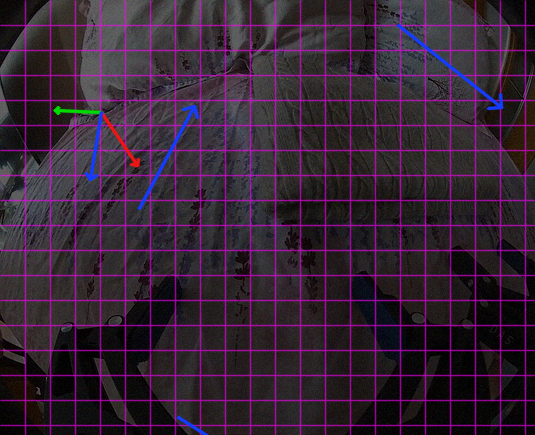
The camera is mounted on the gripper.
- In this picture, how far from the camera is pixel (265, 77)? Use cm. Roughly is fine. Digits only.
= 15
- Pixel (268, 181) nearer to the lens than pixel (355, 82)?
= yes
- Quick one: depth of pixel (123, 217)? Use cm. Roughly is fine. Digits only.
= 14
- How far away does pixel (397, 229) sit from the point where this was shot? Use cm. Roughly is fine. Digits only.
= 13
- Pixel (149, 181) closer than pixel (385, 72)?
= yes
